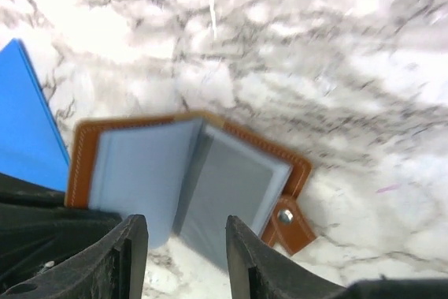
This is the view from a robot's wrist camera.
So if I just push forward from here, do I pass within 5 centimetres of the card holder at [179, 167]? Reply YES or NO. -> YES
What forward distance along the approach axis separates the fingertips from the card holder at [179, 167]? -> Approx. 65 millimetres
